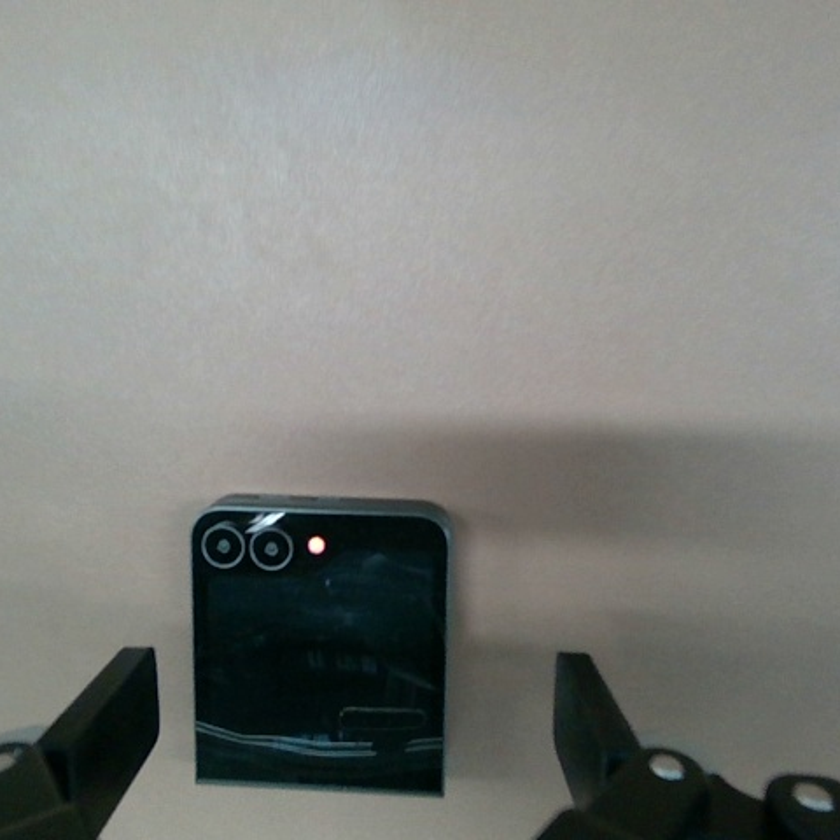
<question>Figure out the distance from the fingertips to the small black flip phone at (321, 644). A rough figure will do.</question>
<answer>about 3 centimetres</answer>
